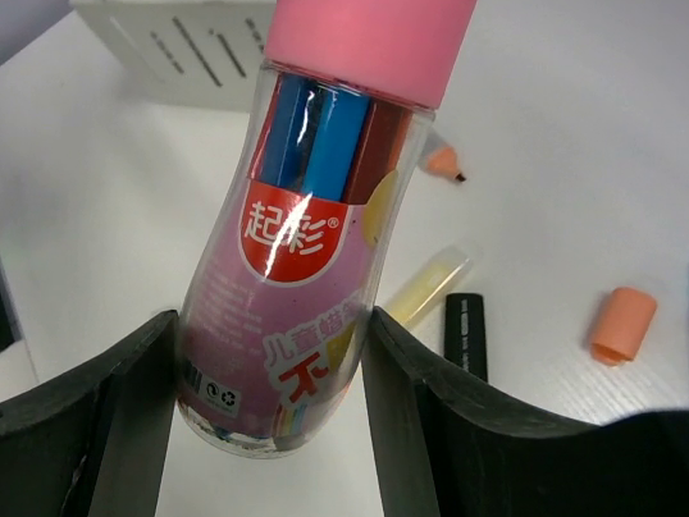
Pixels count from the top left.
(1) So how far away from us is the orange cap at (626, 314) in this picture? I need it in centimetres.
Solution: about 29 centimetres
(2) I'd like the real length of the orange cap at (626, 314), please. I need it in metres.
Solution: about 0.05 metres
